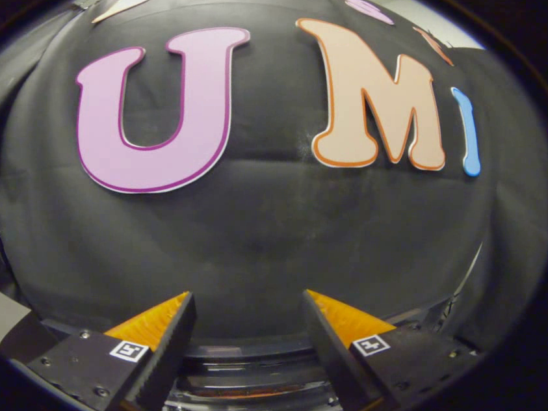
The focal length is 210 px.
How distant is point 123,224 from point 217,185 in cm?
16.3

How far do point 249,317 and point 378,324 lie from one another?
292 mm

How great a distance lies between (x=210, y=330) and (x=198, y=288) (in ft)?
0.379

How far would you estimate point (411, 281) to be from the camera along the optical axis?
0.369m

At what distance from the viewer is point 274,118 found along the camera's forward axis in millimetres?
262

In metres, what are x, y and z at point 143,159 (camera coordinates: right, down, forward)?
(-0.178, -0.077, 0.250)

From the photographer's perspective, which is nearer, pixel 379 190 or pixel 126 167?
pixel 126 167

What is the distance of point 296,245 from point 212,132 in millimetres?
214

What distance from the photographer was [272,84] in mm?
250

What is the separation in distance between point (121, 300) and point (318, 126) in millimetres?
469

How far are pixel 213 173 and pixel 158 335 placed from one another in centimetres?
23.0

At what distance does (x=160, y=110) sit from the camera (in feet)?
0.791

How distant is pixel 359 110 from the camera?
0.261 metres

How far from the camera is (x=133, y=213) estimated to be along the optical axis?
0.262 metres

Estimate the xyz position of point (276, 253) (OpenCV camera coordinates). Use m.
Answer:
(0.005, 0.079, 0.303)

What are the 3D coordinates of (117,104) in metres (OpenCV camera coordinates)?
(-0.232, -0.184, 0.223)

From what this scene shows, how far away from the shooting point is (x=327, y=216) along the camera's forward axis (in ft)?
0.992

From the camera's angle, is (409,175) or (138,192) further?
(409,175)

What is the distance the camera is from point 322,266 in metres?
0.319

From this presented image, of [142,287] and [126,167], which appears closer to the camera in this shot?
[126,167]

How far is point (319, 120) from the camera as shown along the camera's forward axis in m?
0.270
